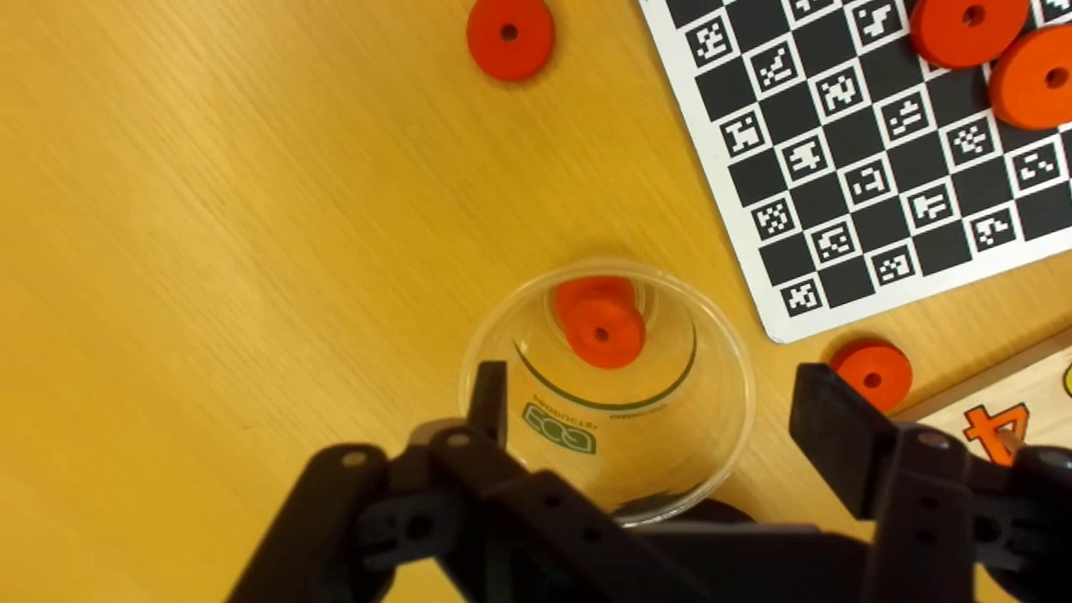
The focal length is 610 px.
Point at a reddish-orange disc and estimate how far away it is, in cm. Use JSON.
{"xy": [966, 30], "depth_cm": 22.6}
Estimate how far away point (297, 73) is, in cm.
27.7
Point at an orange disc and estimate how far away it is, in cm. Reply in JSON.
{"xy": [512, 26], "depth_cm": 25.4}
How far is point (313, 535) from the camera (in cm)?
9.1
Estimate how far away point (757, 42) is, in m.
0.247
